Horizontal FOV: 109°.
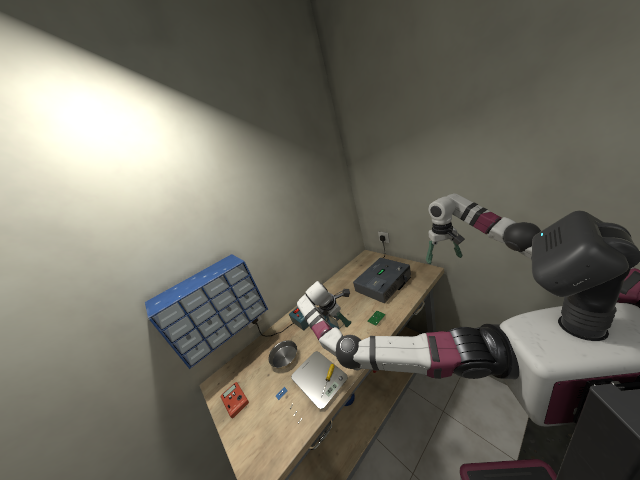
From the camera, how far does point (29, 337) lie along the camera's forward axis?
0.755m

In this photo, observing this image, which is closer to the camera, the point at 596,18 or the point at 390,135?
the point at 596,18

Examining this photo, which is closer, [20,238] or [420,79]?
[20,238]

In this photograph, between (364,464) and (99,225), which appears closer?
(99,225)

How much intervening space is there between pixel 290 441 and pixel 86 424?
0.809 meters

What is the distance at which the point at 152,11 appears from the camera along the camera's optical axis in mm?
827

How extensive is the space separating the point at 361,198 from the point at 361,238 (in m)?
0.345

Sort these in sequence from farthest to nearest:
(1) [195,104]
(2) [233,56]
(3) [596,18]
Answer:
(2) [233,56], (1) [195,104], (3) [596,18]

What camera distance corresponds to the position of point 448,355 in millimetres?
522

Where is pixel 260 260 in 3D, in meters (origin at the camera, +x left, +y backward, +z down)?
(0.333, -1.267, 0.115)

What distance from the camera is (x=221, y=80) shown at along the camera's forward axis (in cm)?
100.5

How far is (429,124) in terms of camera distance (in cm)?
109.3

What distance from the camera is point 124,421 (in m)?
0.966

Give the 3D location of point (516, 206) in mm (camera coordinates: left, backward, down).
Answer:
(-870, -1002, -148)

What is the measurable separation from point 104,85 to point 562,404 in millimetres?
1530

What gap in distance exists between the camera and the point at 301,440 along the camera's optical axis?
816 millimetres

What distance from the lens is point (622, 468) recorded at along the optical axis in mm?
355

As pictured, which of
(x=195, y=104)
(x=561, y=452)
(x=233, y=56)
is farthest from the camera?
(x=561, y=452)

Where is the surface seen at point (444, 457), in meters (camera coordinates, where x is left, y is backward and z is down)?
(-0.707, -1.285, 1.235)

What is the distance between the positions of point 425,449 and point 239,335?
128.4cm

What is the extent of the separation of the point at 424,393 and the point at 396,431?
12.57 inches

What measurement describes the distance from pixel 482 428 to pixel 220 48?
2.432 m

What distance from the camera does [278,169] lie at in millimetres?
1253
